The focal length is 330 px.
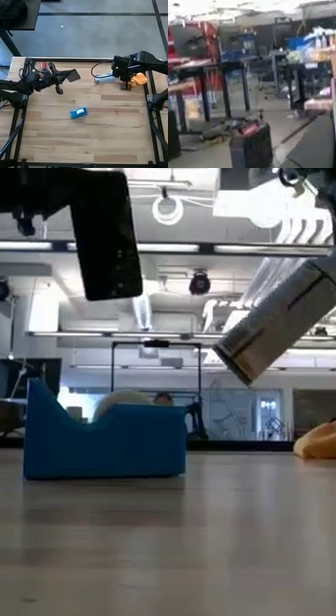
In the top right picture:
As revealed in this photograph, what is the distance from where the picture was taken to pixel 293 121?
4.337m

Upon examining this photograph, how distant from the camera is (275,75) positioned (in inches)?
207.19

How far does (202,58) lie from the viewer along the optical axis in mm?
4617

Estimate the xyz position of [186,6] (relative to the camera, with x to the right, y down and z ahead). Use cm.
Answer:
(-96.4, -119.1, 535.0)

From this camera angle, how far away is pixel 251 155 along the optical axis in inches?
117.52

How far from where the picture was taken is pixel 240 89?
208.87 inches

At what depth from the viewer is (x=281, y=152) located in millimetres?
3411

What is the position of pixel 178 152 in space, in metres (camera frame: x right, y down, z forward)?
(-0.797, 0.767, 4.013)

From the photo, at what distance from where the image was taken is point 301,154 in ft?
0.248

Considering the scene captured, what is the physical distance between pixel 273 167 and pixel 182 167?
3.225 ft

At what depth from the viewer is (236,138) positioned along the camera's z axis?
9.712ft

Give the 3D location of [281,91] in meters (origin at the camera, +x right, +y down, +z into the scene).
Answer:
(0.476, 0.120, 5.282)

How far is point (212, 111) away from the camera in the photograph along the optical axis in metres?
5.110
